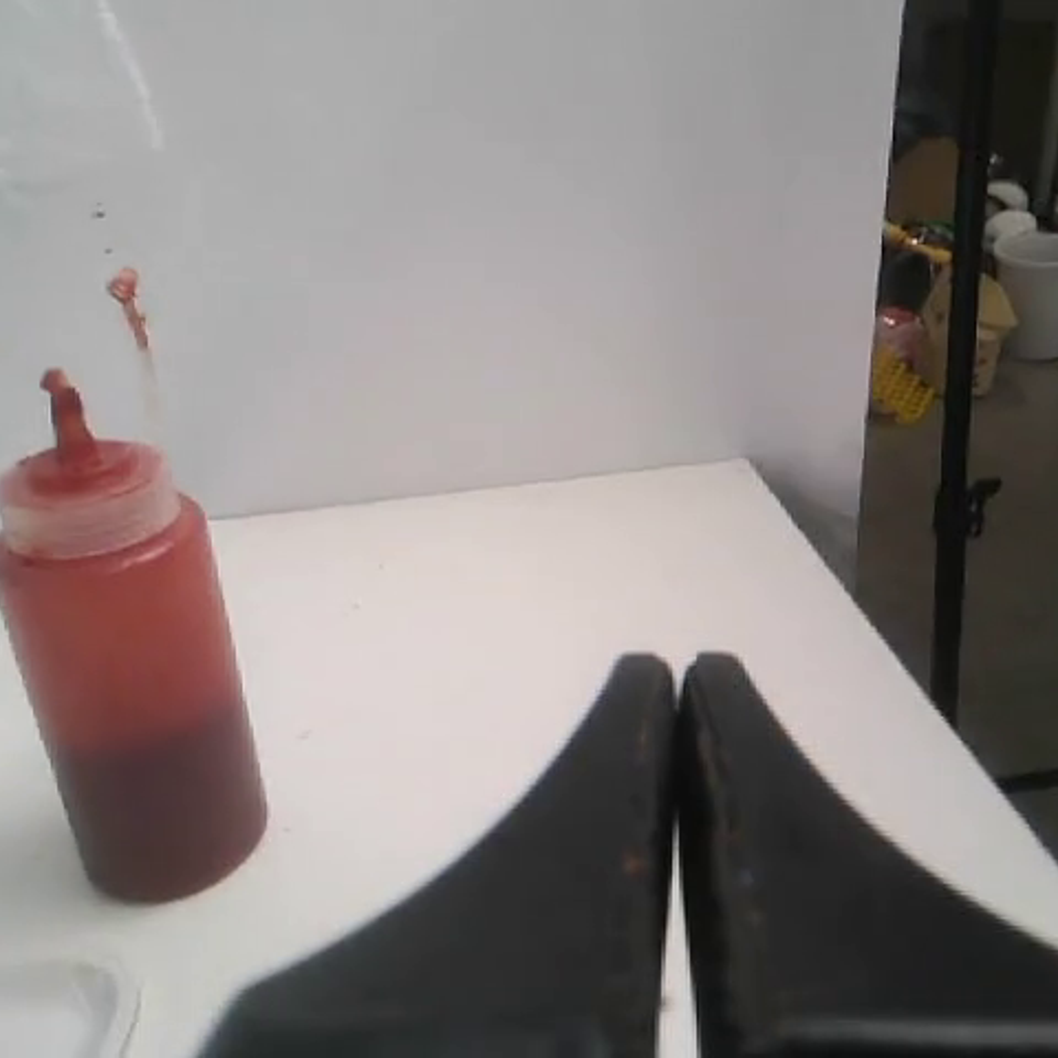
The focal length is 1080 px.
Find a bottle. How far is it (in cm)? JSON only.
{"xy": [100, 563], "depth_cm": 36.9}
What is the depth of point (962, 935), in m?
0.064
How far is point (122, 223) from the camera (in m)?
0.611
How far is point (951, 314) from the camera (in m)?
0.802
